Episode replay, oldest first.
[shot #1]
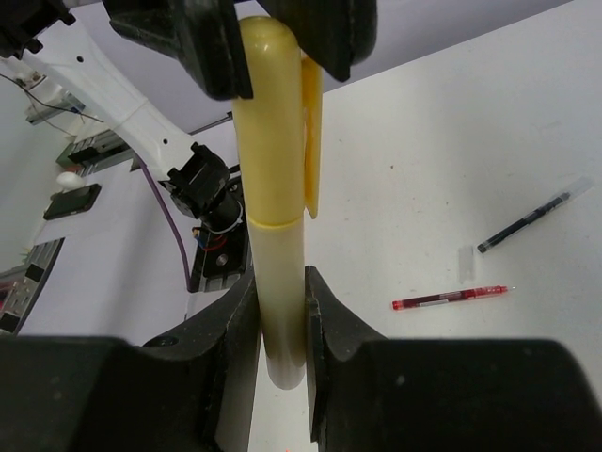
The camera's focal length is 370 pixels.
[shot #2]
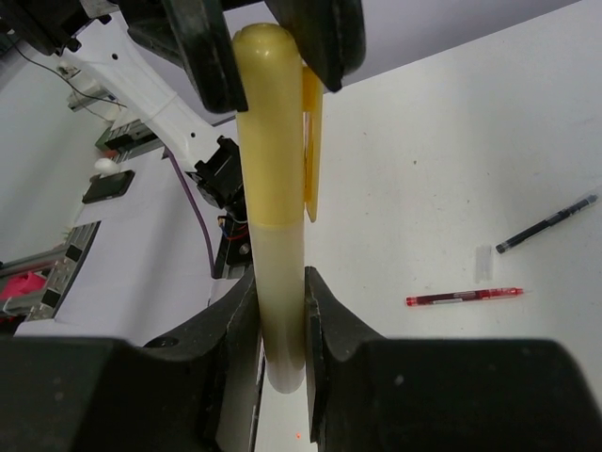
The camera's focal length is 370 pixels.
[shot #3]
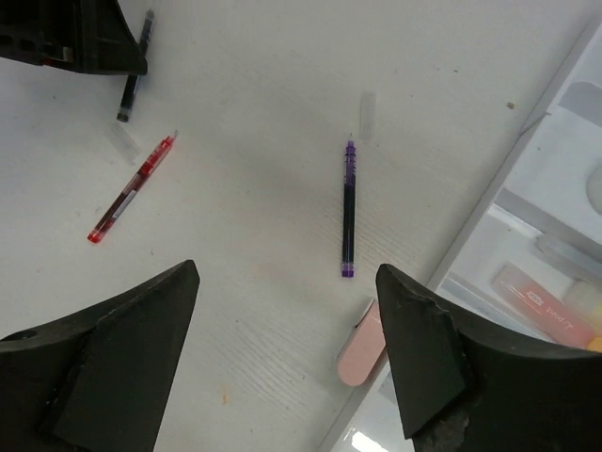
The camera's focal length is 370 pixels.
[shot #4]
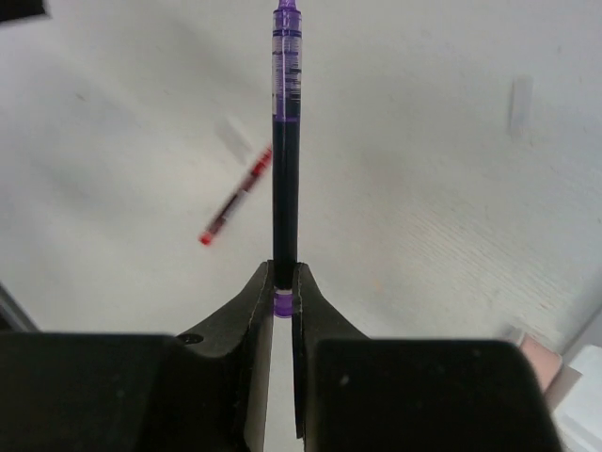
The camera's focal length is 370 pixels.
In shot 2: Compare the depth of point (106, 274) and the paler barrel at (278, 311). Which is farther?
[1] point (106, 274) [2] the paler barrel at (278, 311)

1

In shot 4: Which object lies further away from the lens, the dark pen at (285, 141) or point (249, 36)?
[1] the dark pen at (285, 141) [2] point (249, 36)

2

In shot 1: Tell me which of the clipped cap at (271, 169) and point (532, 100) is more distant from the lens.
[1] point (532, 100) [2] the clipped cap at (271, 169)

1

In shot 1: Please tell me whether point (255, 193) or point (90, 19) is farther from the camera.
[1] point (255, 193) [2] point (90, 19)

2

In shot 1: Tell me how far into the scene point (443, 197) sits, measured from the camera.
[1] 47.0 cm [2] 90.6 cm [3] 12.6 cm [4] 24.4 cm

1

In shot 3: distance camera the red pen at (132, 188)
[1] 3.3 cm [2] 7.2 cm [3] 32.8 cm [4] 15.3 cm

3

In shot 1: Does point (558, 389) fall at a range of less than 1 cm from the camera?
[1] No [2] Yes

1

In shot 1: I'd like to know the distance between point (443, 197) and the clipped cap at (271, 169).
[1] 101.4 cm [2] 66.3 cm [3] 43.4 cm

3

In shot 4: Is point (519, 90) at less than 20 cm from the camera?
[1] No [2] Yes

1

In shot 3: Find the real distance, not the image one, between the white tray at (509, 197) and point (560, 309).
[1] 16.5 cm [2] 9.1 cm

2

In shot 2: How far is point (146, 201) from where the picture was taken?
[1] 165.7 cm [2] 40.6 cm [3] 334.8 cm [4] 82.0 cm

4

